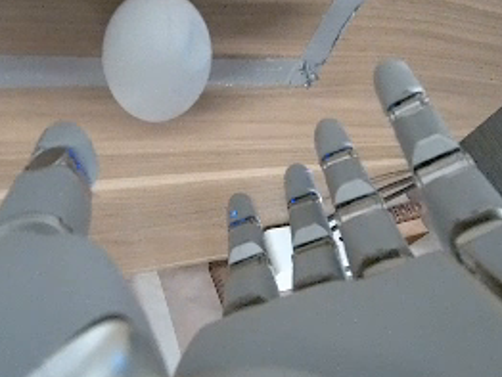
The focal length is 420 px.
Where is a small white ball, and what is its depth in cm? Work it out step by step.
Location: (158, 54)
Opposite edges: (102, 55), (211, 55)
Size in the image = 211 - 102 = 109 px
Physical size ~ 4.2 cm
Distance from the camera = focal length * physical size / size in the image = 420 * 4.2 / 109 = 16.2 cm
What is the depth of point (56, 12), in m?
0.177
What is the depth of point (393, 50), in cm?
26.6
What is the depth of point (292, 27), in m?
0.224
